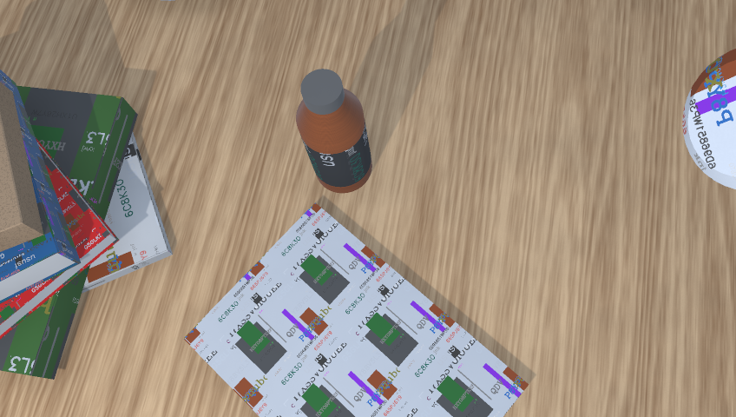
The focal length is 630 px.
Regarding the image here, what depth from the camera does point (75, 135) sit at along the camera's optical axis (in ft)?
1.828

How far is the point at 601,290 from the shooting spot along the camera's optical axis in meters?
0.519

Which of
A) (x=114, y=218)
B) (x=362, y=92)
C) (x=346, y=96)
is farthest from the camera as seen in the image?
(x=362, y=92)

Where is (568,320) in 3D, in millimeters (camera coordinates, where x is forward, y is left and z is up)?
(513, -163, -91)

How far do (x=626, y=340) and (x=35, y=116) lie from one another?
1.781 ft

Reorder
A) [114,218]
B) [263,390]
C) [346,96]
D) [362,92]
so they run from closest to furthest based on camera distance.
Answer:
[346,96]
[263,390]
[114,218]
[362,92]

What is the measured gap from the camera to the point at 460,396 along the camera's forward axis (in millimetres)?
488

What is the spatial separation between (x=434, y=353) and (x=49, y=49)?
0.493 meters

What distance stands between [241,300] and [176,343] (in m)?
0.067

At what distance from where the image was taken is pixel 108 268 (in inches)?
21.51

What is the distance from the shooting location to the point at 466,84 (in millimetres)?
596

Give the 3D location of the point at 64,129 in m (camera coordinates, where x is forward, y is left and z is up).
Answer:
(0.560, 0.269, 0.070)

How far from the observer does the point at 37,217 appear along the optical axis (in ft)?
1.548

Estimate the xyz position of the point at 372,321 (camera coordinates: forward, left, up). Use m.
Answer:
(0.513, -0.004, -0.092)

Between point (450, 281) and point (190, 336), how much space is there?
221 mm

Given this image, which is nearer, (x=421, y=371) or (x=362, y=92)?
(x=421, y=371)

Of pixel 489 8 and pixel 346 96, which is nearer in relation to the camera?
pixel 346 96

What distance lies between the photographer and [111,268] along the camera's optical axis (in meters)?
0.546

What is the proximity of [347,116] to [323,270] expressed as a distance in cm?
13.8

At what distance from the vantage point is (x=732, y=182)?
0.863 feet

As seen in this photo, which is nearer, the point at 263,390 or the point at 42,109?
the point at 263,390

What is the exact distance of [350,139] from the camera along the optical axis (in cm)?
47.9

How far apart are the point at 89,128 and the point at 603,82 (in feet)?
1.535
